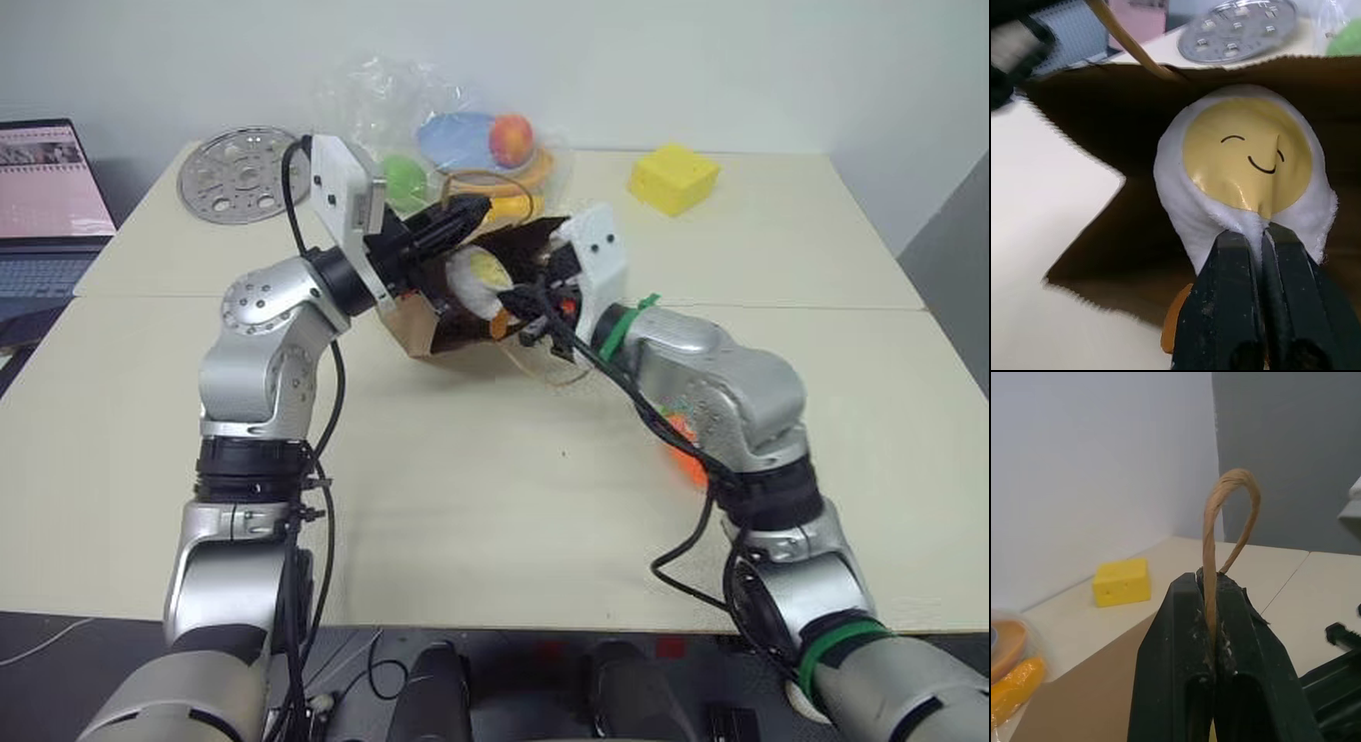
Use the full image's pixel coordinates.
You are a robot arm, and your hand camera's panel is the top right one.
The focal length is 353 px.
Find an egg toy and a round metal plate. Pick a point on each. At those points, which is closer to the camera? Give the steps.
Egg toy: pixel (1245, 174), depth ≈ 10.4 cm
Round metal plate: pixel (1235, 24), depth ≈ 62.1 cm
Compare the depths: 10.4 < 62.1
Answer: egg toy
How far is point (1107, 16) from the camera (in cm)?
11.5
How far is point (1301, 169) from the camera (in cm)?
12.0
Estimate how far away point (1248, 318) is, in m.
0.062
